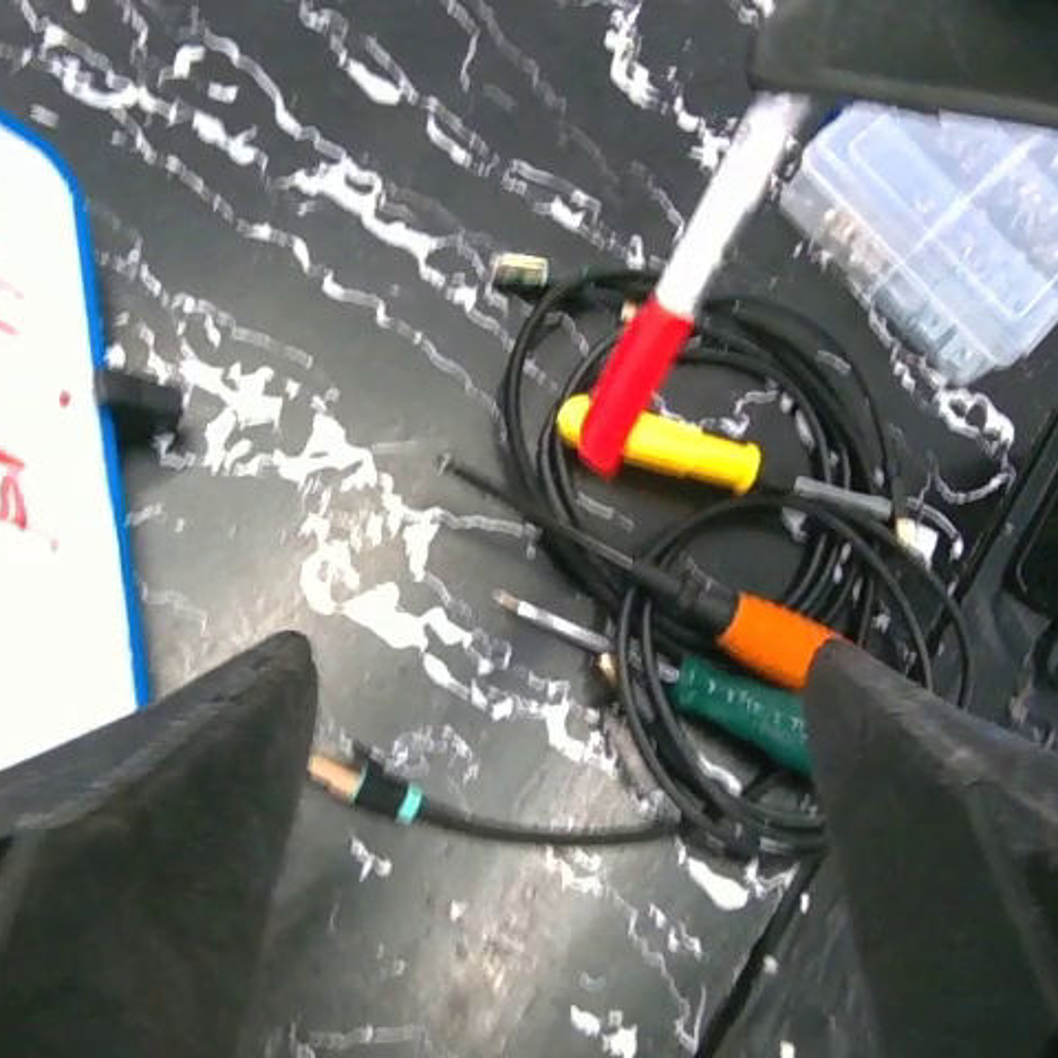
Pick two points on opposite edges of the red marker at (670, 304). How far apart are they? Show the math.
Real size ≈ 9.0 cm
Edge pixels: (586, 463), (782, 96)
Size in pixels = √((782 − 586)² + (463 − 96)²) = 416 px
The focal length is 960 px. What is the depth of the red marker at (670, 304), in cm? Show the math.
Depth = focal length × real size ÷ size in pixels = 960 × 9.0 ÷ 416 = 20.8 cm
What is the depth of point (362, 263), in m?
0.388
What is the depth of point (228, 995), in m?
0.110
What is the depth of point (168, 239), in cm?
36.8
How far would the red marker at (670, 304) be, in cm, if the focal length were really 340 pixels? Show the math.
Depth = focal length × real size ÷ size in pixels = 340 × 9.0 ÷ 416 = 7.4 cm
